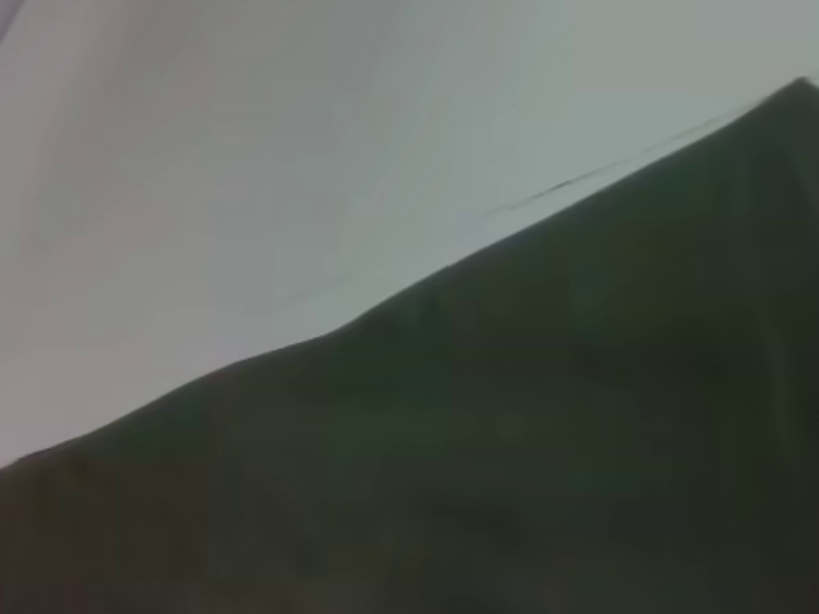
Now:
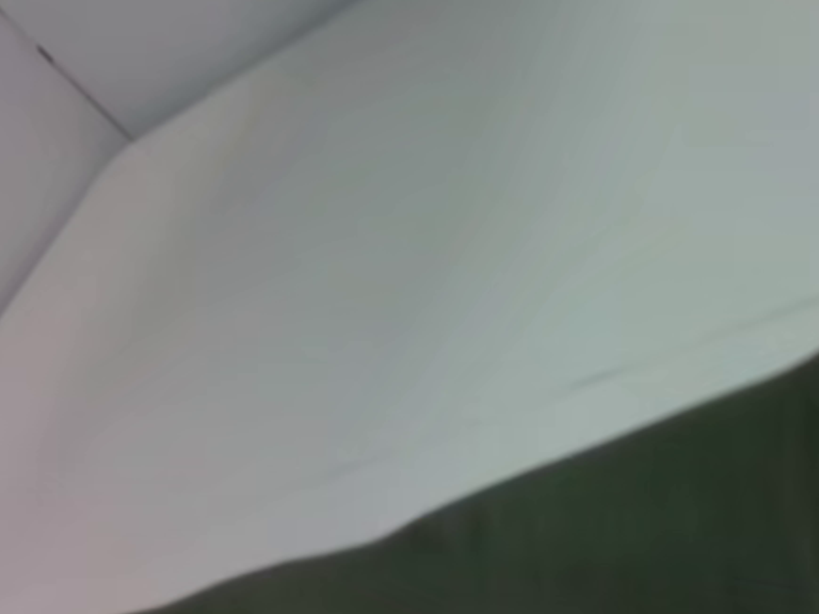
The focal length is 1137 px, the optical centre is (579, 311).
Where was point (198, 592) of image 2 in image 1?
[160, 401]
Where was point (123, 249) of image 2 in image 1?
[56, 72]
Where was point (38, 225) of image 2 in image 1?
out of view
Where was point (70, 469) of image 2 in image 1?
[23, 296]
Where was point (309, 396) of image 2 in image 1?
[256, 203]
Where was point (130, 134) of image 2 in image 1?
out of view
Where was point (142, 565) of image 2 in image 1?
[102, 381]
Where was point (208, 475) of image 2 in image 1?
[160, 289]
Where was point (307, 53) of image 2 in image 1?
out of view
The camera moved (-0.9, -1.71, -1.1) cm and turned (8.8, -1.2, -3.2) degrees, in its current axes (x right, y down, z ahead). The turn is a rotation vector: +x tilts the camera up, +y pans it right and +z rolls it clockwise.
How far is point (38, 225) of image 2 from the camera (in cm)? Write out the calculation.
Same point in image 1: out of view, so can't triangulate
Estimated depth ≈ 109.9 cm
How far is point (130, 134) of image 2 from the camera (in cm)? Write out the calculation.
Same point in image 1: out of view, so can't triangulate
Estimated depth ≈ 118.5 cm
